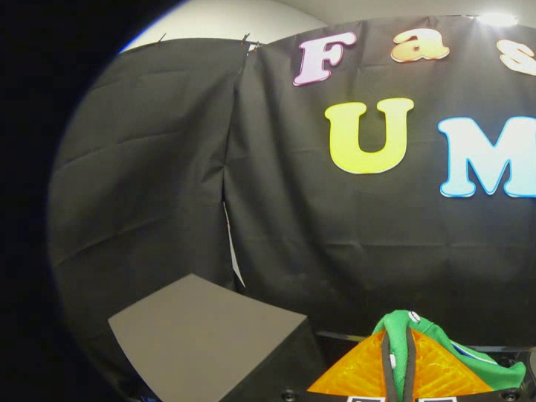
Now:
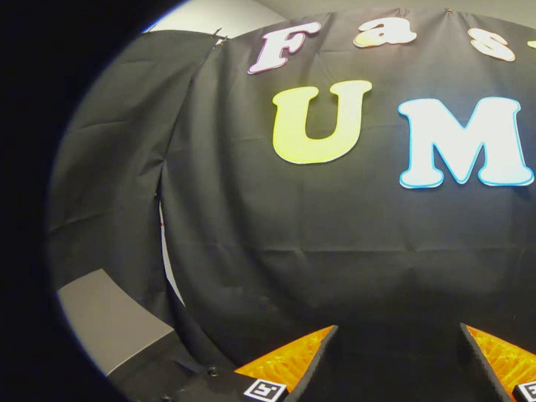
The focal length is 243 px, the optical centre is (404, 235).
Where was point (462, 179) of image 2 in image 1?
[490, 190]
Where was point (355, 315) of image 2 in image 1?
[400, 297]
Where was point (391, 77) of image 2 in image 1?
[429, 94]
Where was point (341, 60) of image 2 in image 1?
[382, 75]
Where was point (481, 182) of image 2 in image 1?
[506, 193]
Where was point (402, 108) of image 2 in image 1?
[441, 126]
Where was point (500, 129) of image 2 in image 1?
[524, 147]
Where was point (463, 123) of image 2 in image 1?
[493, 142]
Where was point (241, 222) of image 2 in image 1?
[306, 221]
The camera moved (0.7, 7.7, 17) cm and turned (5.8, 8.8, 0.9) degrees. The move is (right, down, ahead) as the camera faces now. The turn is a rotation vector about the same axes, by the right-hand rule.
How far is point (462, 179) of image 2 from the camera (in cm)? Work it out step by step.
Match in image 1: (490, 190)
Lens distortion: too large to triangulate
Depth ≈ 59.9 cm
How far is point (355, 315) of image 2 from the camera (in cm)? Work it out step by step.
Match in image 1: (400, 297)
Lens distortion: too large to triangulate
Depth ≈ 66.0 cm
